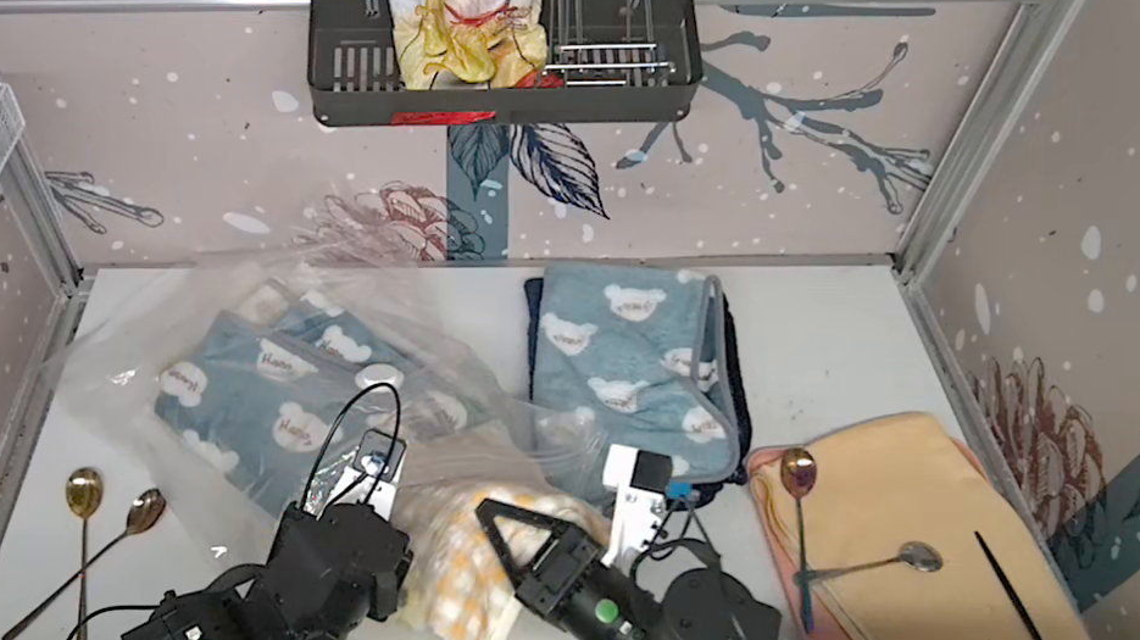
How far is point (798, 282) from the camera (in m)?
1.208
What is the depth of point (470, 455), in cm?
94.5
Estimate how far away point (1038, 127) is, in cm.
102.1
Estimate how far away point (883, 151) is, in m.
1.178
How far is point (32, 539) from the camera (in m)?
0.981
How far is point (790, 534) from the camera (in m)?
0.961
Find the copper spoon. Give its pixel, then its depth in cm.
(146, 507), 98.1 cm
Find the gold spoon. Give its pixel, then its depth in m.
(84, 489), 0.995 m
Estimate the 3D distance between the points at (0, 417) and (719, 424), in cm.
88.4
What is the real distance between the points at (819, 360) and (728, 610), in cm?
68.8
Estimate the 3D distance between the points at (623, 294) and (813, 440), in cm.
28.4
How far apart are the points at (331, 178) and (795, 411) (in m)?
0.665
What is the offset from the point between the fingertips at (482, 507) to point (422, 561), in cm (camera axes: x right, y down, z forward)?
-4.6, 4.2, 0.1
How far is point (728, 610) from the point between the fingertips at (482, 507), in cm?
21.0
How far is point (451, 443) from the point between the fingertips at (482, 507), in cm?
27.1
